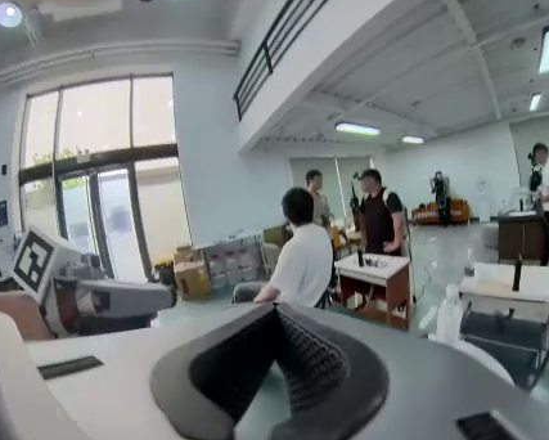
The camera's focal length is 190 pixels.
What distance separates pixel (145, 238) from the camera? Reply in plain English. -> Looks like 11.6 ft.
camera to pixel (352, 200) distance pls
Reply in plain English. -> 16.7 ft.
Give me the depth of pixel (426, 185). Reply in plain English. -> It's 15.1 ft away.
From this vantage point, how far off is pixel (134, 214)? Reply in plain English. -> I'd estimate 11.2 ft.
